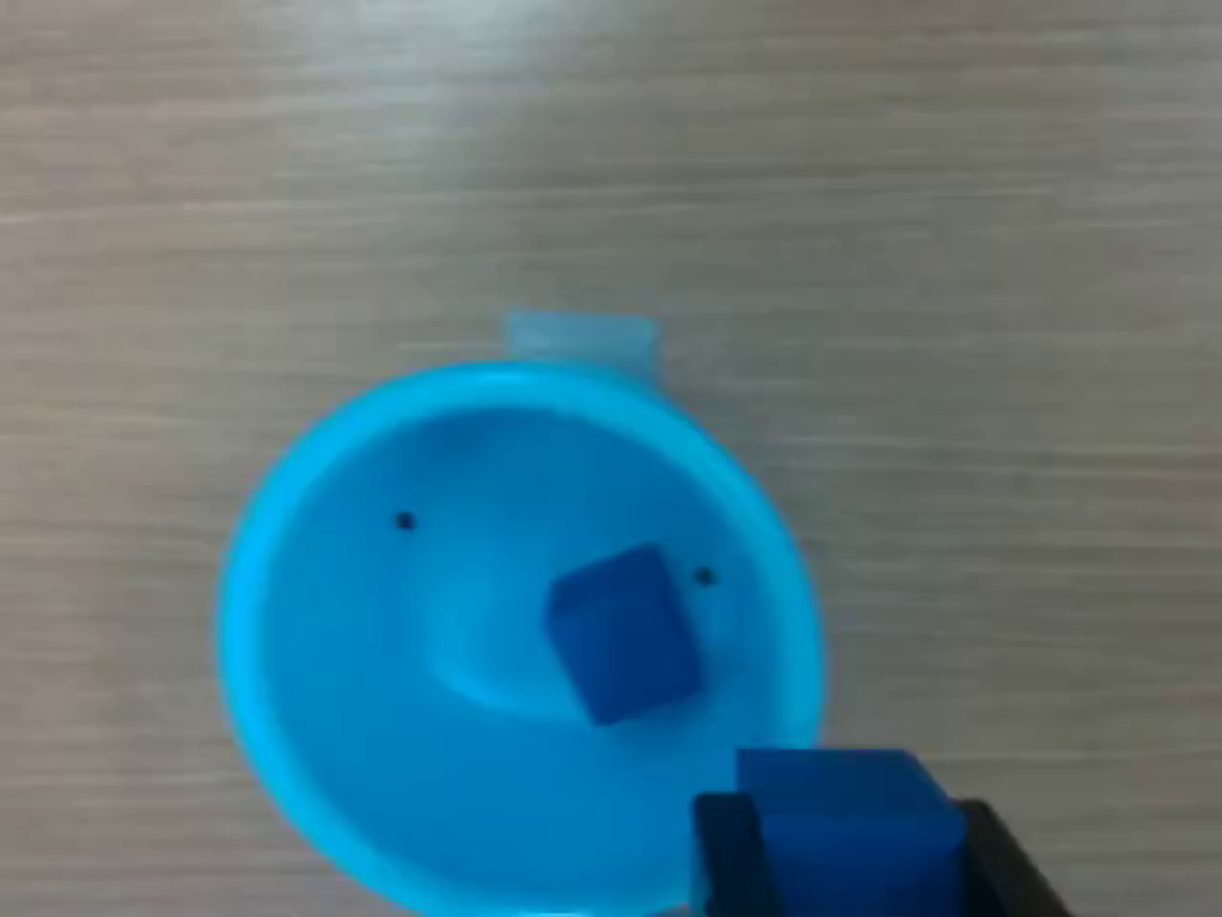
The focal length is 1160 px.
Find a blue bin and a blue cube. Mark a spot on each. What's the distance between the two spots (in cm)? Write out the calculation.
Blue bin: pixel (413, 725), depth ≈ 24.6 cm
Blue cube: pixel (617, 629), depth ≈ 23.2 cm
Offset across the image ≈ 4.8 cm
Depth offset = 24.6 − 23.2 = 1.4 cm
Distance = √(offset across the image² + depth offset²) = √(4.8² + 1.4²) = 5.0 cm
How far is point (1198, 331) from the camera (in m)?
0.246
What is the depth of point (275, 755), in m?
0.199
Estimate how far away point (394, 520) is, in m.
0.257
